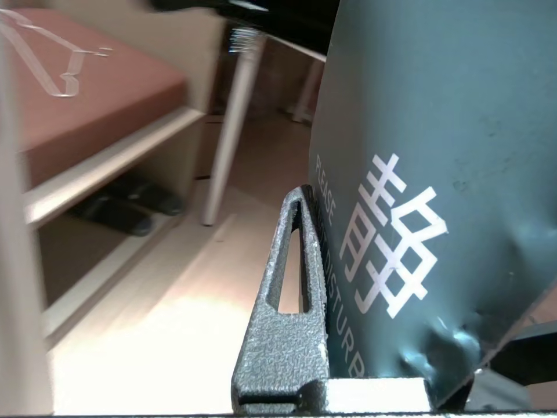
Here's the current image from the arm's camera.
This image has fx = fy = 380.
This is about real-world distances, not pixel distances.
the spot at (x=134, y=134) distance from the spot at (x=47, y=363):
50.4 cm
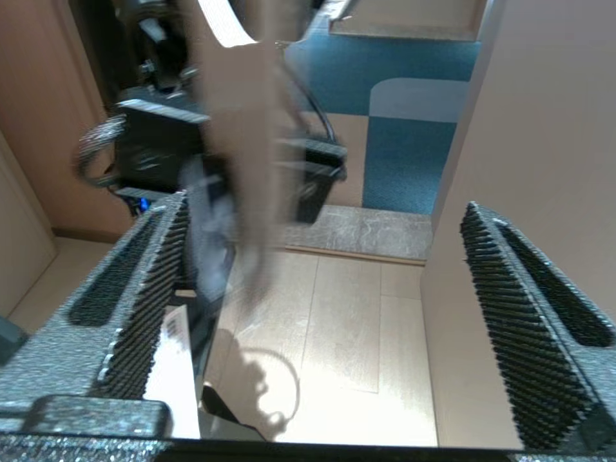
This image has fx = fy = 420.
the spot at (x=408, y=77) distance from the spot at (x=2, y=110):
190.4 cm
